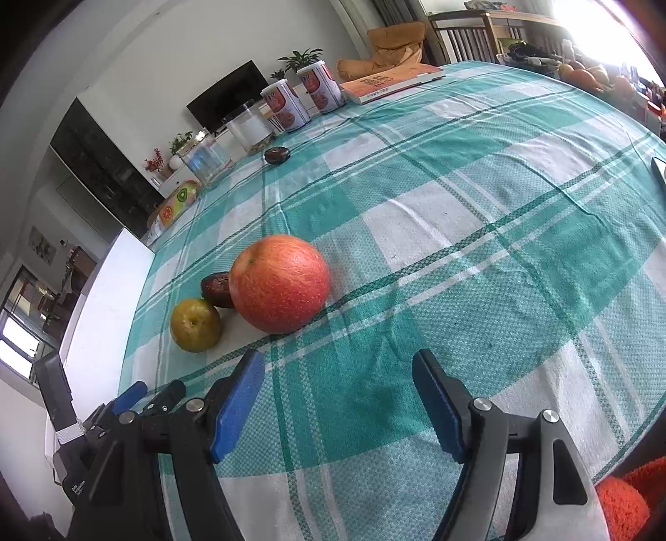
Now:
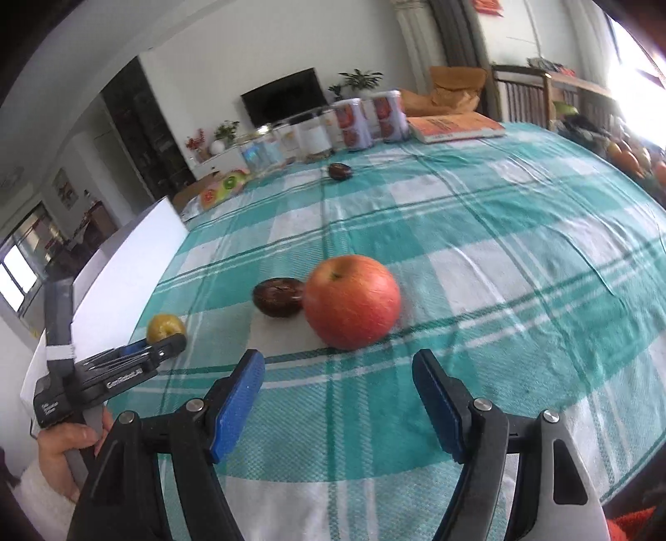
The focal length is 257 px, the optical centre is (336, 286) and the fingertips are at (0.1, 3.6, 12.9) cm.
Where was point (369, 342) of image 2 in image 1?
[302, 321]
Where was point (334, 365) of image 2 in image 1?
[278, 351]
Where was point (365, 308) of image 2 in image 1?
[279, 289]
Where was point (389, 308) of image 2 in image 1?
[309, 282]
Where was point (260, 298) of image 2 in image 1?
[208, 300]
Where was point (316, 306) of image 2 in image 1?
[237, 297]
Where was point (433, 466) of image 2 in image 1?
[387, 446]
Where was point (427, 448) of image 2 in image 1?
[377, 427]
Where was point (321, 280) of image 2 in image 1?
[239, 270]
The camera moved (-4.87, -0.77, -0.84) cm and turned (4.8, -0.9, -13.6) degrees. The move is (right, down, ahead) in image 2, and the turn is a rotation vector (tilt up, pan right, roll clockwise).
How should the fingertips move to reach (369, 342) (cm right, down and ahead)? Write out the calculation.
Match in image 1: (302, 321)
Lens distortion: small
With the camera's turn undone = (302, 321) rotated by (-4.8, 0.9, 13.6) degrees = (296, 334)
Shift in x = 296 - 369 = -73 px
Pixels from centre = 296 - 336 = -40 px
Depth = (focal length · move right - pixels from centre · move ahead) / shift = (257 · (-4.87) - (-40) · (-0.84)) / (-73) = (-1251.59 - 33.6) / (-73) = -1285.19 / (-73) = 17.6 cm
Right of the camera = (x - centre x) · depth / focal length = (369 - 336) · 17.6 / 257 = 2.3 cm
Down from the camera = (y - centre y) · depth / focal length = (342 - 286) · 17.6 / 257 = 3.8 cm
Offset = (right, down, depth) - fingertips = (2.3, 3.8, 17.6) - (0.1, 3.6, 12.9) = (2.2, 0.2, 4.7) cm
Is that point where the fingertips would close? no
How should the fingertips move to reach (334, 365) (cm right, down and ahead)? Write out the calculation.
Match in image 1: (278, 351)
Lens distortion: small
With the camera's turn undone = (278, 351) rotated by (-4.8, 0.9, 13.6) degrees = (264, 358)
Shift in x = 264 - 334 = -70 px
Pixels from centre = 264 - 336 = -72 px
Depth = (focal length · move right - pixels from centre · move ahead) / shift = (257 · (-4.87) - (-72) · (-0.84)) / (-70) = (-1251.59 - 60.48) / (-70) = -1312.07 / (-70) = 18.7 cm
Right of the camera ≈ -0.2 cm
Down from the camera ≈ 5.9 cm
Offset = (right, down, depth) - fingertips = (-0.2, 5.9, 18.7) - (0.1, 3.6, 12.9) = (-0.3, 2.3, 5.8) cm
Is that point where the fingertips would close? no
